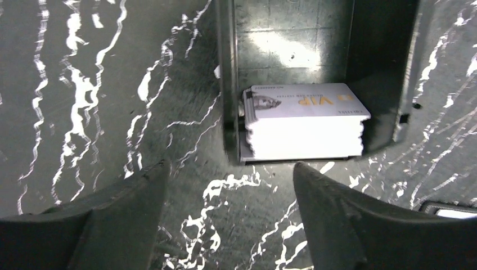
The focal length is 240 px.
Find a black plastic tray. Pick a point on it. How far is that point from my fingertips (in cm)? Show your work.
Where the fingertips would meet: pixel (230, 166), depth ~ 14.9 cm
Black plastic tray: pixel (293, 41), depth ~ 20.9 cm
Forward = object depth - fingertip depth = 20.9 - 14.9 = 6.0 cm
Right of the fingertips ~ 5.4 cm
Down from the fingertips ~ -10.0 cm
Distance = sqrt(forward**2 + right**2 + down**2) = sqrt(6.0**2 + 5.4**2 + (-10.0)**2) = 12.9 cm
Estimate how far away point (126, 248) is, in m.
0.094
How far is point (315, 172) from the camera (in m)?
0.119
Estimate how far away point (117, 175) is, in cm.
25.8
